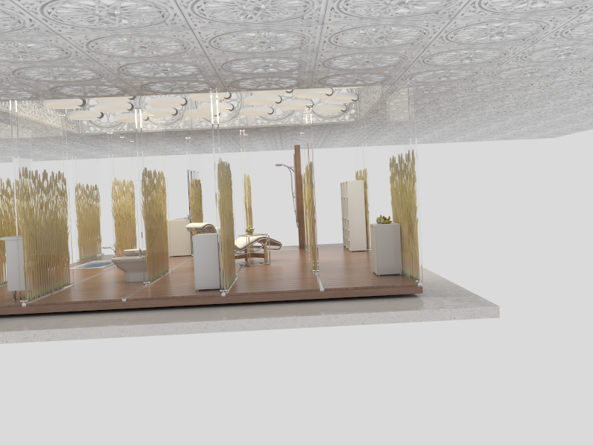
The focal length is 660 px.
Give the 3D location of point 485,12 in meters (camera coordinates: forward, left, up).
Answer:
(6.02, -1.75, 1.94)

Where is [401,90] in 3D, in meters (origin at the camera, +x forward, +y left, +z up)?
(8.76, -1.40, 1.78)

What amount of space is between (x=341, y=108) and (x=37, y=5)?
9.15 meters

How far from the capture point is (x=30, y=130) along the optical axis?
8.67 meters

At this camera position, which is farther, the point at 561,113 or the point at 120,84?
the point at 561,113

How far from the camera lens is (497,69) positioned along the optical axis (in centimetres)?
889

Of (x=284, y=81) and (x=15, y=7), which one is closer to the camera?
(x=15, y=7)

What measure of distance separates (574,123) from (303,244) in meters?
8.02

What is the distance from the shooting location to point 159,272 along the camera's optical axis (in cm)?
1040

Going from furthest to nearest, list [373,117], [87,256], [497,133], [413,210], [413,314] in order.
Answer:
1. [497,133]
2. [87,256]
3. [373,117]
4. [413,210]
5. [413,314]

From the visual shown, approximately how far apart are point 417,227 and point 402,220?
743 mm

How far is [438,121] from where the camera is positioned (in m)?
15.1

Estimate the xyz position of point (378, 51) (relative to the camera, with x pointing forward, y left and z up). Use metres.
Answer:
(7.46, -0.93, 1.96)

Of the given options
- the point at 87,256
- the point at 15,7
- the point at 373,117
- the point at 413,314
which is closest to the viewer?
the point at 15,7

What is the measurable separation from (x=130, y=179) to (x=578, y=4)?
10.2 metres

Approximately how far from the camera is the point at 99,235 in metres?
15.9

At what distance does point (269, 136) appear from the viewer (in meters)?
17.0

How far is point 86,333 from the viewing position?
7395 mm

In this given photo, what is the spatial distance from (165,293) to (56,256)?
1907mm

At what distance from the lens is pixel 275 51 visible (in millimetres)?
7231

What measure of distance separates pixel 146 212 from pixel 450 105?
619 centimetres

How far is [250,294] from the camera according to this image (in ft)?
27.5

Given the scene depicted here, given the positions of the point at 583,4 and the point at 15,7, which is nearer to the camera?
the point at 15,7
